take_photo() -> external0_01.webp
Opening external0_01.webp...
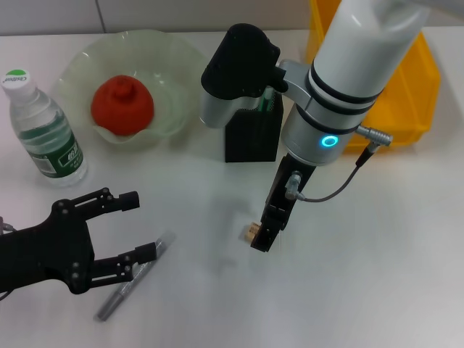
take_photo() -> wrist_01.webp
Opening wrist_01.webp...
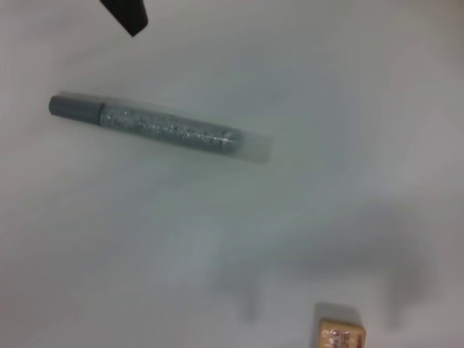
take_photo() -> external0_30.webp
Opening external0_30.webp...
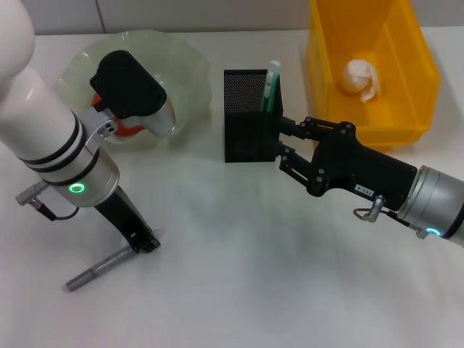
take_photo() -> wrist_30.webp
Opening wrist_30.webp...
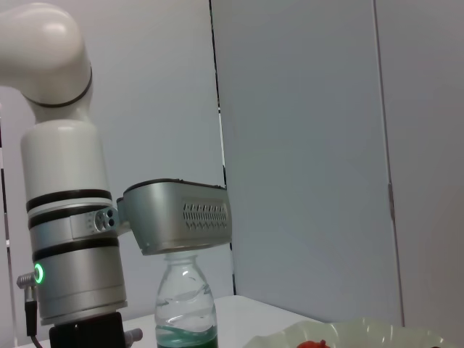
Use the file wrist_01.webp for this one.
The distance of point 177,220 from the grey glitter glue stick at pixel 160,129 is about 2.0 in.
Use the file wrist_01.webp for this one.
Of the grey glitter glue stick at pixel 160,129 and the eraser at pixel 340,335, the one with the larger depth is the grey glitter glue stick.
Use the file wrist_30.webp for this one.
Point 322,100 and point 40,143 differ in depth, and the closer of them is point 40,143.
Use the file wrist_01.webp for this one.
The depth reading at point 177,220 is 9.6 in.
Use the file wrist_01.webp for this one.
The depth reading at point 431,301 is 8.6 in.
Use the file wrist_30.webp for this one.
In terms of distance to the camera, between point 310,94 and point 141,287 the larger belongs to point 141,287.
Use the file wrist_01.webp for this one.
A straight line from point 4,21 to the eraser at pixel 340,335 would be 10.8 in long.
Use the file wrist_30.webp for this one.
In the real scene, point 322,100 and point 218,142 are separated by 11.8 in, point to point.
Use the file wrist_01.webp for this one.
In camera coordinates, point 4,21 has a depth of 11.1 in.
